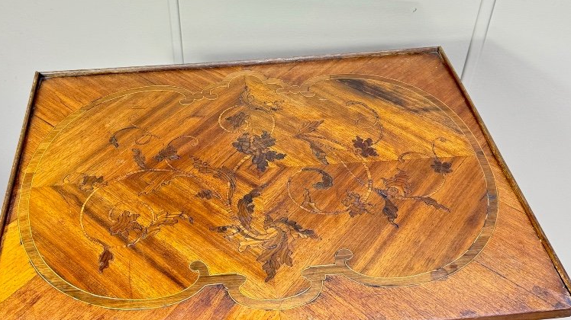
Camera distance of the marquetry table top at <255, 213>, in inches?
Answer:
34.4 inches or so.
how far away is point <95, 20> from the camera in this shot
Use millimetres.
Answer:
I'd say 1224 millimetres.
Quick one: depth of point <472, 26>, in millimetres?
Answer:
About 1087 millimetres from the camera.
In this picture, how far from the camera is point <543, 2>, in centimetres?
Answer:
Maybe 103.9 centimetres.
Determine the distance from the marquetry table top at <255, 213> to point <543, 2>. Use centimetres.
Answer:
approx 46.8 centimetres
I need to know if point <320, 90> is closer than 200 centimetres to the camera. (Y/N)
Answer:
Y.
